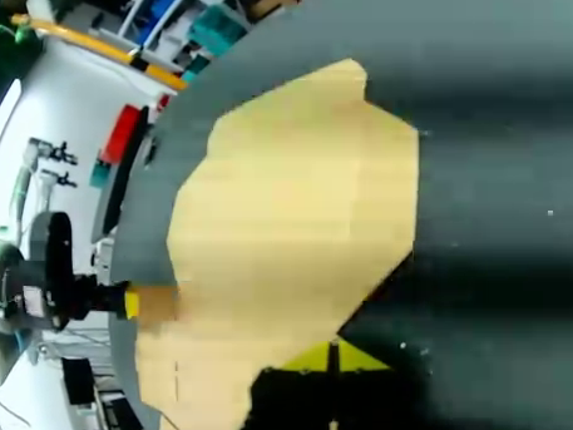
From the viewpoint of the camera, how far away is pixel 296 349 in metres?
0.134

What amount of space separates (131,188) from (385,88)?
667 millimetres

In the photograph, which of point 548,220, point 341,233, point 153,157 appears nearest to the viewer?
point 548,220

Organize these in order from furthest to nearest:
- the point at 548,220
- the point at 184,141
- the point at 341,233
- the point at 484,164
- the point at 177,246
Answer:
the point at 184,141
the point at 177,246
the point at 341,233
the point at 484,164
the point at 548,220

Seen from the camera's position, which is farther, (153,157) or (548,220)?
(153,157)

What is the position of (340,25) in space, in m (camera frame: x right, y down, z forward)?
(0.043, -0.187, 0.204)

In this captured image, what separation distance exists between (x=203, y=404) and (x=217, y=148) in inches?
9.95

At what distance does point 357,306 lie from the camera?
11.7cm

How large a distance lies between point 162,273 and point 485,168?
0.333 m

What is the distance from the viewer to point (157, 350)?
269mm

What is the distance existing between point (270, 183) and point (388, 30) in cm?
15.6

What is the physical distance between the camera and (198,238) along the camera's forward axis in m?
0.243

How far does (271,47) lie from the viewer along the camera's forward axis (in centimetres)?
28.3

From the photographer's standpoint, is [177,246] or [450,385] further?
[177,246]

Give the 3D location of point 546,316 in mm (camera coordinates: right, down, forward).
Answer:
(99, 37, 58)

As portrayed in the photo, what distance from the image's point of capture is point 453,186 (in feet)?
0.337

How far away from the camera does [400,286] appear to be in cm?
10.7

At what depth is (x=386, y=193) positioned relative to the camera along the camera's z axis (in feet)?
0.405

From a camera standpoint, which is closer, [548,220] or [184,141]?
[548,220]

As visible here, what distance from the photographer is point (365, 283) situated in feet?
0.386

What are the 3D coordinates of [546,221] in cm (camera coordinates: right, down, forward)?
(10.5, -0.1, 6.8)

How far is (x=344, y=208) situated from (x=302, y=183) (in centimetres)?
3.7

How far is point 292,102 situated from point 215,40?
2.484m
